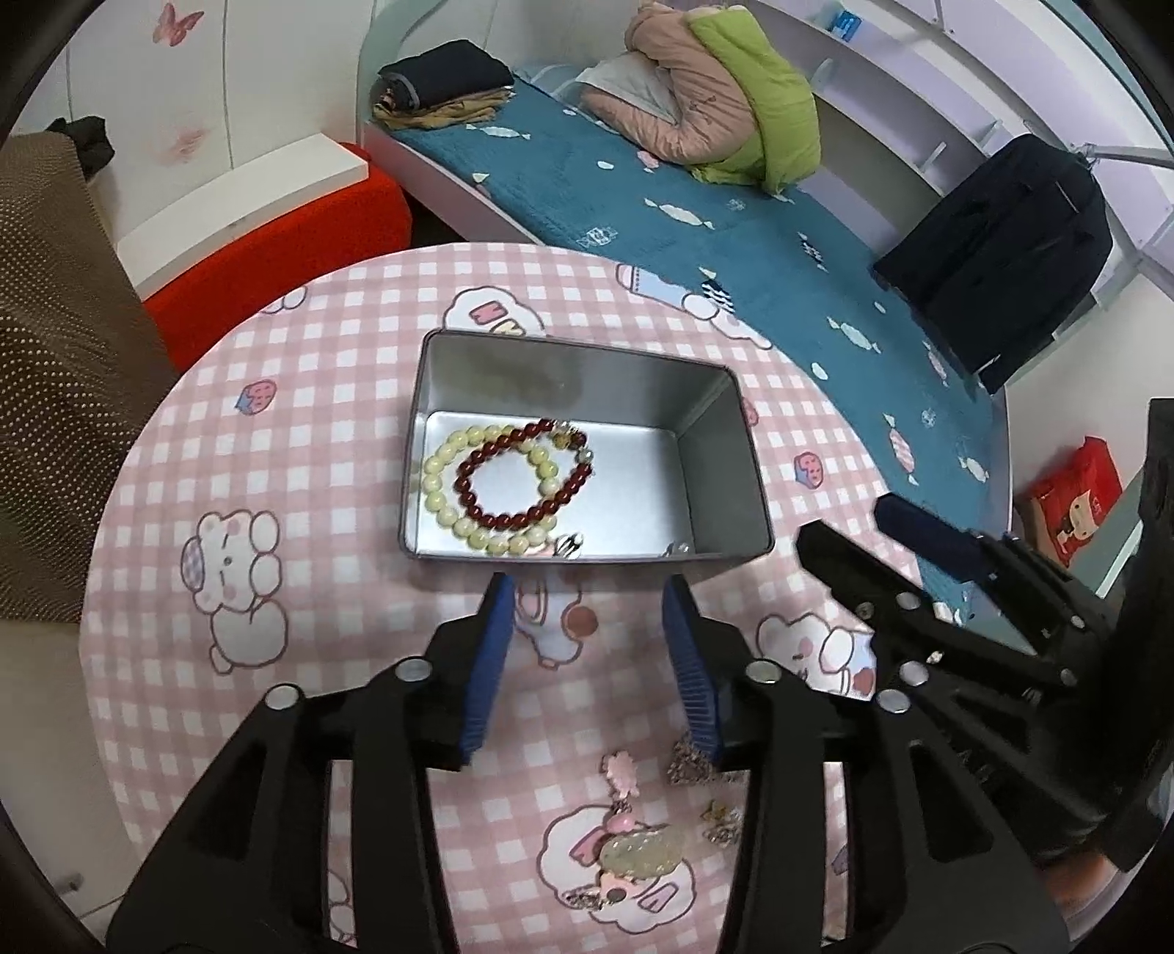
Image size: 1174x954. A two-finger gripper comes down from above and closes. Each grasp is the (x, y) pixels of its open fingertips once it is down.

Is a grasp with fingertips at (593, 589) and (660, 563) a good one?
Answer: No

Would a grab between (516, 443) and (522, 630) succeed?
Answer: Yes

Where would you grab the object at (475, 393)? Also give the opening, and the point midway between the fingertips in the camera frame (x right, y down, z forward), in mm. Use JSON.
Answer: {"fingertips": [[627, 539], [628, 614]], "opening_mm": 32, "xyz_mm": [16, 43, 182]}

